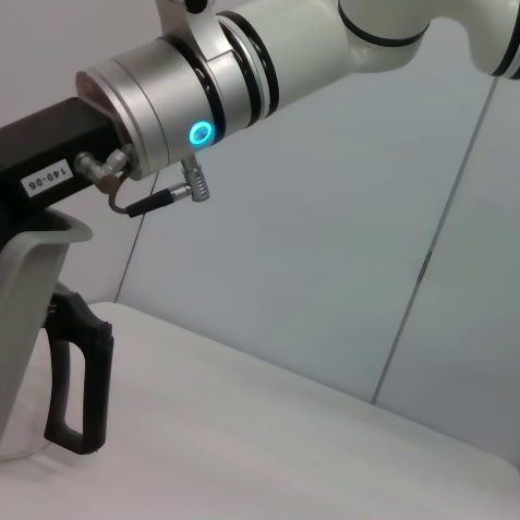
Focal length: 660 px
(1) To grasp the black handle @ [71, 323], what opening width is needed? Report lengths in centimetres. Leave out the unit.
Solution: 3.9
